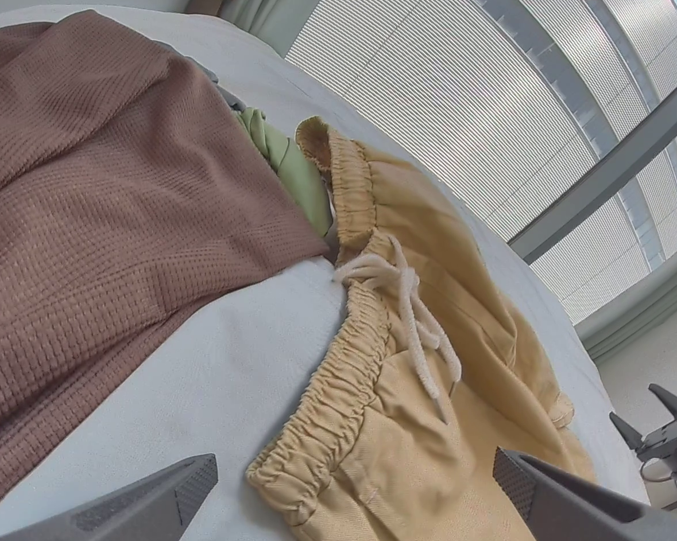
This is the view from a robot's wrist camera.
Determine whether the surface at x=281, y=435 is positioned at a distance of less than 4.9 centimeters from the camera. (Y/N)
N
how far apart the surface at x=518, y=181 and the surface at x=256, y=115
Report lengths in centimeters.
128.1
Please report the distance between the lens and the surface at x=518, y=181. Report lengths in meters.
1.144
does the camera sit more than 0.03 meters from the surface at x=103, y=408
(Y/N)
Y
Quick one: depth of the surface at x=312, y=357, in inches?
5.2
